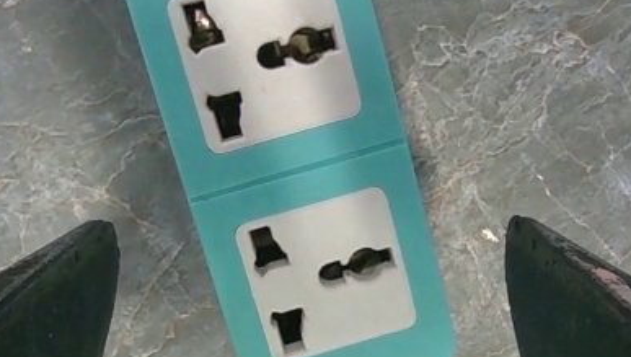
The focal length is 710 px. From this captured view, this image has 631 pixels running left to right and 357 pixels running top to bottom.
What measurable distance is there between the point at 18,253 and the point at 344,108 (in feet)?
0.307

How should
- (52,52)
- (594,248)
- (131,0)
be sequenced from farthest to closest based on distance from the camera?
1. (594,248)
2. (52,52)
3. (131,0)

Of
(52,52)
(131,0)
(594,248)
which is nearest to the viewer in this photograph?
(131,0)

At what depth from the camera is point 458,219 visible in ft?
0.616

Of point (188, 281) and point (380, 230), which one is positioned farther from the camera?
point (188, 281)

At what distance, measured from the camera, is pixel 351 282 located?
0.157 m

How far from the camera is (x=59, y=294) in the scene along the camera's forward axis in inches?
4.56

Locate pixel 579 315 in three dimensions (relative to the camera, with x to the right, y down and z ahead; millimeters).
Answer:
(41, 21, 109)

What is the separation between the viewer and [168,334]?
18.7 centimetres

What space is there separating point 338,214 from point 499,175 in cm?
5.6

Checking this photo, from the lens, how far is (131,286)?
18.4 centimetres

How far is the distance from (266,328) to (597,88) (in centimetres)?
10.6

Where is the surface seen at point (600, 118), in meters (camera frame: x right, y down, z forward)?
(0.076, -0.016, 0.186)

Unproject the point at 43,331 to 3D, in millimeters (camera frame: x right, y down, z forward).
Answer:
(-42, 23, 109)

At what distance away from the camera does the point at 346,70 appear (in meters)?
0.147

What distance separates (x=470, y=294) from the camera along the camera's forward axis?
0.192 m

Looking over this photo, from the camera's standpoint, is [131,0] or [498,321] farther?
[498,321]

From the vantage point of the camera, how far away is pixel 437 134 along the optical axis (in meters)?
0.183

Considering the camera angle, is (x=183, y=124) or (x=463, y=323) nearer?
(x=183, y=124)

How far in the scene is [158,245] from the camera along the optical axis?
0.598 ft

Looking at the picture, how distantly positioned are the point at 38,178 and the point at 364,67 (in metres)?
0.088

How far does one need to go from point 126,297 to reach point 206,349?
2.5cm

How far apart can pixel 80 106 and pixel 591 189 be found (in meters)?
0.135
